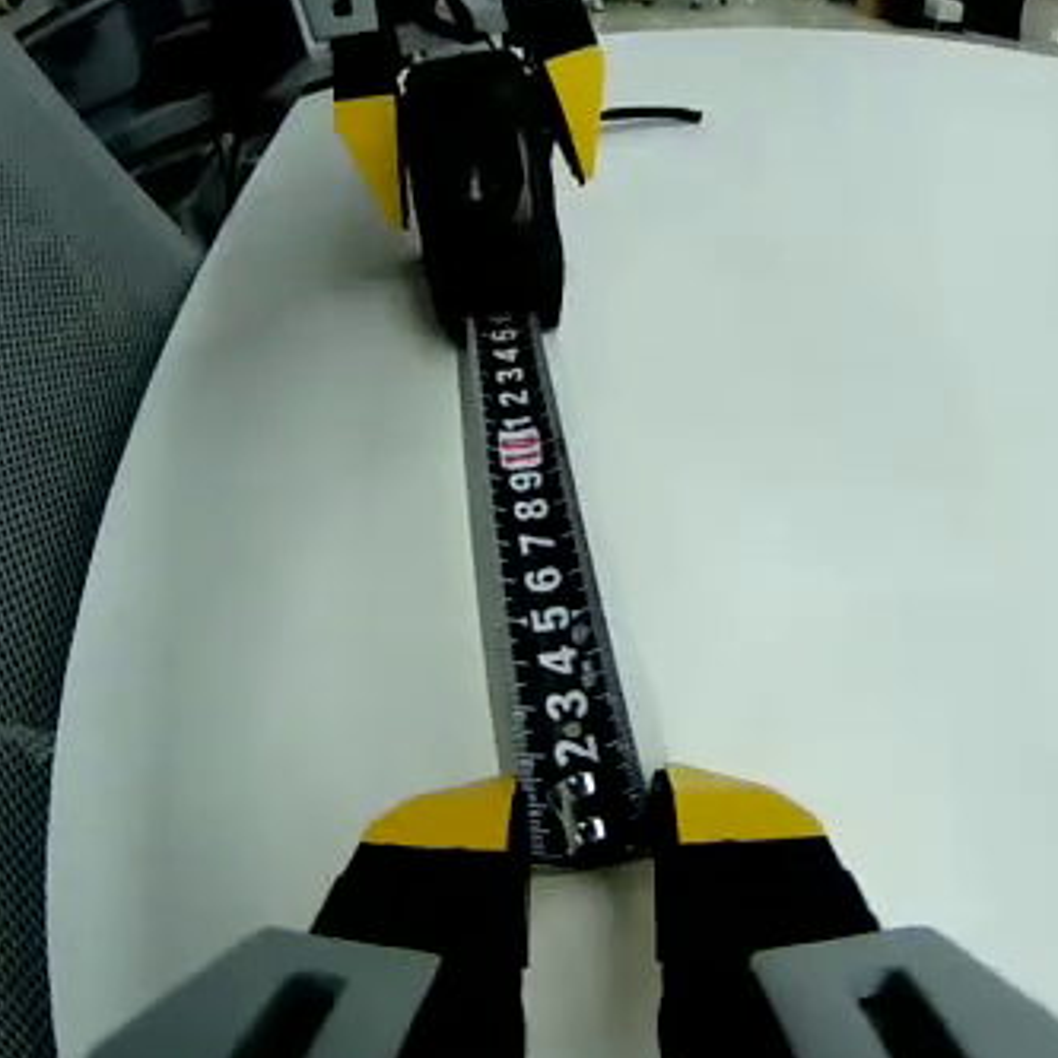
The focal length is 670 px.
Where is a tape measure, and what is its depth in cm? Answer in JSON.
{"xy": [557, 678], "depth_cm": 13.0}
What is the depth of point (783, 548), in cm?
16.3
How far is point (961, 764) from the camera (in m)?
0.122
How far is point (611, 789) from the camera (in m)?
0.114
